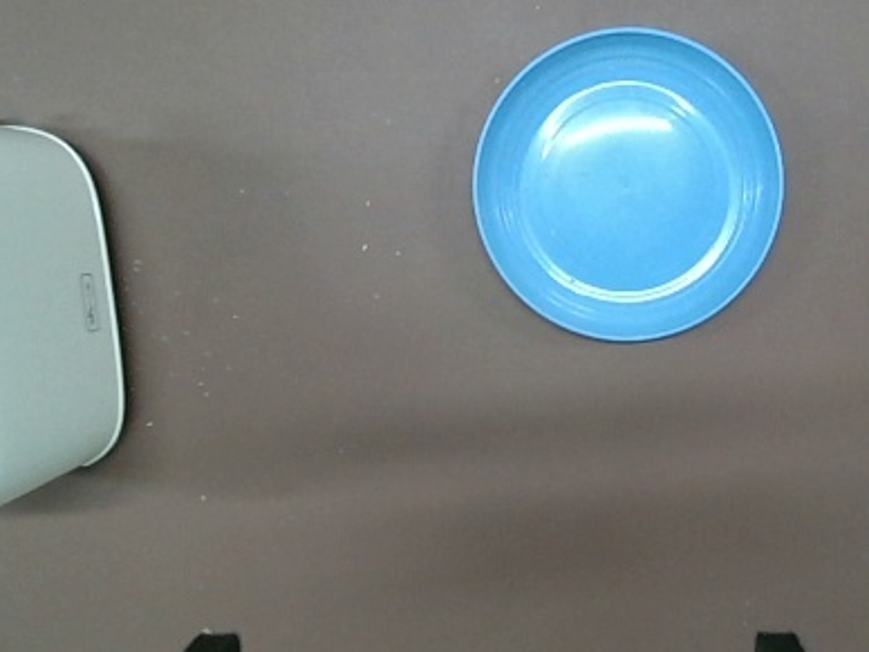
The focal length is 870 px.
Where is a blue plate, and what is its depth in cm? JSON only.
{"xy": [630, 157], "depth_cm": 56.6}
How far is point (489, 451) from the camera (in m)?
0.604
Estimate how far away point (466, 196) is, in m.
0.581
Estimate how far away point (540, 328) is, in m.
0.591
